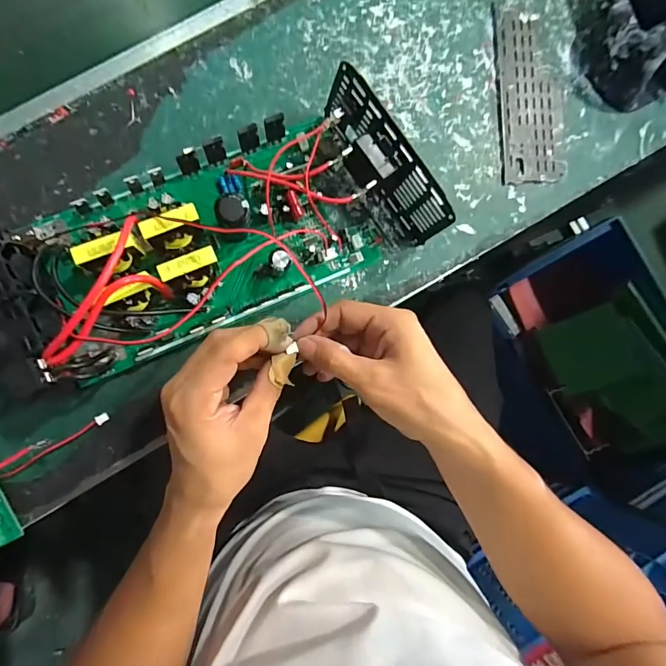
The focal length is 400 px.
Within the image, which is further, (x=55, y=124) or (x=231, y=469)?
(x=55, y=124)

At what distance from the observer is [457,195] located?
357 mm

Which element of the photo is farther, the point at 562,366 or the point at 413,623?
the point at 562,366

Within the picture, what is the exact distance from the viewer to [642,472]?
0.96 m

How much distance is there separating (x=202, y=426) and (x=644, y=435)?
1.05m

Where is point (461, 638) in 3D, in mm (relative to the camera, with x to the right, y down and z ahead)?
(82, 200, 268)

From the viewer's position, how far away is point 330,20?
0.34 m

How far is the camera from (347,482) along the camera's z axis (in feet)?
1.56

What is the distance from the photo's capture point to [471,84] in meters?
0.36

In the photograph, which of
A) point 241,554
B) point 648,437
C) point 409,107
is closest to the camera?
point 409,107

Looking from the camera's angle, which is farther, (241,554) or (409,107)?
(241,554)

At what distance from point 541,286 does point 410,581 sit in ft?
2.66

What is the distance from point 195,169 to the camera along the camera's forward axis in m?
0.31

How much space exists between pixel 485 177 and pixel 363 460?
333mm

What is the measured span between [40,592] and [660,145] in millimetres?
1400

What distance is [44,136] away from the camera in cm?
30.6

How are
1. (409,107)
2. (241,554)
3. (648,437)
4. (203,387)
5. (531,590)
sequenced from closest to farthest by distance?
(203,387), (531,590), (409,107), (241,554), (648,437)

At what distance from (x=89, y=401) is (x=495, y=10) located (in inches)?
18.55

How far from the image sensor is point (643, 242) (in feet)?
3.97

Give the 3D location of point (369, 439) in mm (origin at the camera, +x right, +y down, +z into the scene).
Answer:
(44, 139, 528)

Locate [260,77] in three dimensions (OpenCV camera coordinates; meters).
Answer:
(-0.062, -0.209, 0.333)

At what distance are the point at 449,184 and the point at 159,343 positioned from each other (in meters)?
0.27

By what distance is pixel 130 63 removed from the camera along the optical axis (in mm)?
318
